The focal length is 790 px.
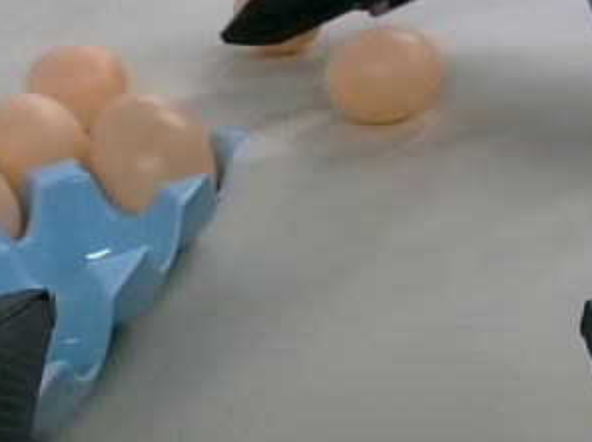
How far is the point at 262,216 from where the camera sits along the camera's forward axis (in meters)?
0.302

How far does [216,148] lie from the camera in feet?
0.959

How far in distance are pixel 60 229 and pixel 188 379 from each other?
59 millimetres

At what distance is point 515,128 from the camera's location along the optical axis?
34.2 centimetres

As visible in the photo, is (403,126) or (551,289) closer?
(551,289)

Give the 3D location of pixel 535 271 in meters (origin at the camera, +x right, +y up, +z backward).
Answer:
(0.076, -0.016, -0.253)

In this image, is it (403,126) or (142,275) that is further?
(403,126)

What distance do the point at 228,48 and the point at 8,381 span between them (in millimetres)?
401

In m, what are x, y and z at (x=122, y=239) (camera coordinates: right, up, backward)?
(-0.054, -0.006, -0.244)

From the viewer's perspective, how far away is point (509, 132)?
34.1cm

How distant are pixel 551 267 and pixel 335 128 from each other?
0.446 ft

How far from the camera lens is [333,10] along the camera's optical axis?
39.7cm

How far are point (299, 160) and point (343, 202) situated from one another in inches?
1.60

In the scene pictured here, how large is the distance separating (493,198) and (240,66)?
0.626 feet

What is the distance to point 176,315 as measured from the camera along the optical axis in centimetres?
25.3

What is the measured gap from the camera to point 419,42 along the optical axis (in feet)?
1.132

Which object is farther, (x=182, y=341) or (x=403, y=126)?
(x=403, y=126)

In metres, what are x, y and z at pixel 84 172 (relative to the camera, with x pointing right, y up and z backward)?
(-0.066, 0.015, -0.243)

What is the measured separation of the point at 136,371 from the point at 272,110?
18.5 cm

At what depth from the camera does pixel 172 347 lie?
0.780ft

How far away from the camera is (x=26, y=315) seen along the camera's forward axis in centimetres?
8.9
